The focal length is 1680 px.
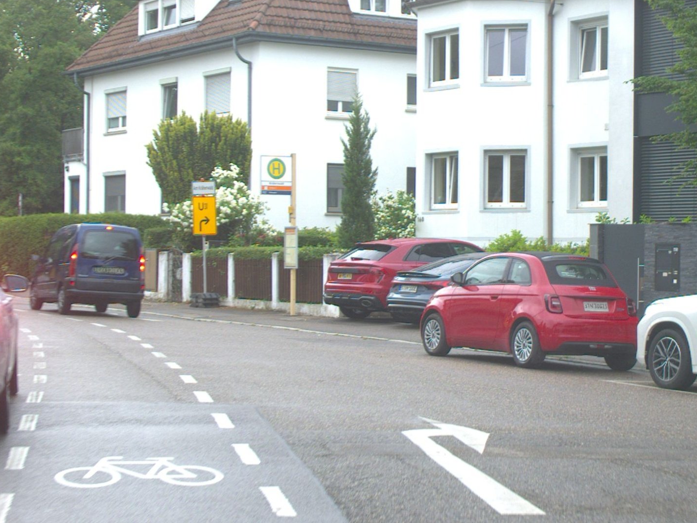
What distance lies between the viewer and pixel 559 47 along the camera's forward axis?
134 ft

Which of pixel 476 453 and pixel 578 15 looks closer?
pixel 476 453

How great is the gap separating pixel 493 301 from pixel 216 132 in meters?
20.7

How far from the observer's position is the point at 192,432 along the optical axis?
1151 centimetres

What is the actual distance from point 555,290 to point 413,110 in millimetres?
31026

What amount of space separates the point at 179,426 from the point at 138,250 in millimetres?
21281

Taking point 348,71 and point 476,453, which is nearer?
point 476,453

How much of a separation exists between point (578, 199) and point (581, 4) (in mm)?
4651

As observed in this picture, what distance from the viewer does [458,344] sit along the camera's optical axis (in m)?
23.5

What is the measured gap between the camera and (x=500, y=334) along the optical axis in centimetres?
2256

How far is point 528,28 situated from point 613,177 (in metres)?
7.66

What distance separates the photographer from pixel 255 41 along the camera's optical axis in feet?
165

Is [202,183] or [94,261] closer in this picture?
[94,261]

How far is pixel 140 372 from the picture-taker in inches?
651

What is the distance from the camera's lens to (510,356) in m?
21.8

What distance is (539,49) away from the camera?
46071 mm

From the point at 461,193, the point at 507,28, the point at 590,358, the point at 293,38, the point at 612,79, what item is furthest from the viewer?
the point at 293,38

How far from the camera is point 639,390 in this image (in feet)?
55.4

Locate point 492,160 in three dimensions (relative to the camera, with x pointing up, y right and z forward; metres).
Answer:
(2.46, 3.53, 41.22)

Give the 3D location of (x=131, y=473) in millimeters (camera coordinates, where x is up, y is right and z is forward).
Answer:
(-1235, -1268, 9819)

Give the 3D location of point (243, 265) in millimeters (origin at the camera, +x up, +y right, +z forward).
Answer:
(-92, -2452, 38889)

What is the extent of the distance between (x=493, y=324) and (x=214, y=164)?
68.3ft

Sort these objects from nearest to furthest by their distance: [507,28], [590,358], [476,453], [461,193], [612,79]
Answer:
1. [476,453]
2. [590,358]
3. [612,79]
4. [461,193]
5. [507,28]
